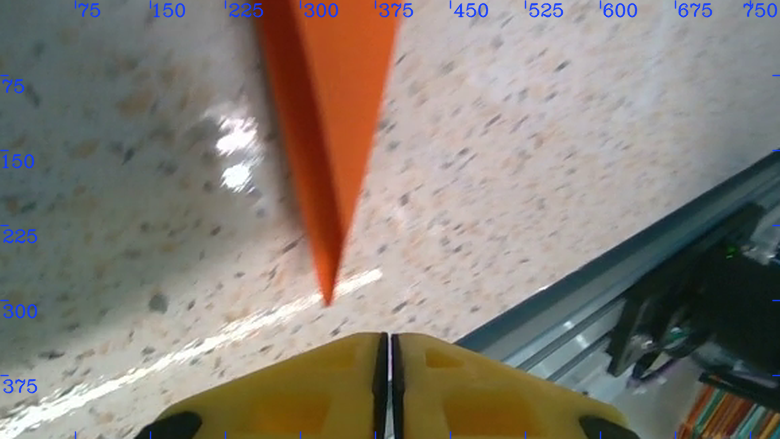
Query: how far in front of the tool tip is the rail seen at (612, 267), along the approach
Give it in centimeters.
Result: Roughly 15.1cm.
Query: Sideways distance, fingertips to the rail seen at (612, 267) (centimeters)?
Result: Right 11.5cm.
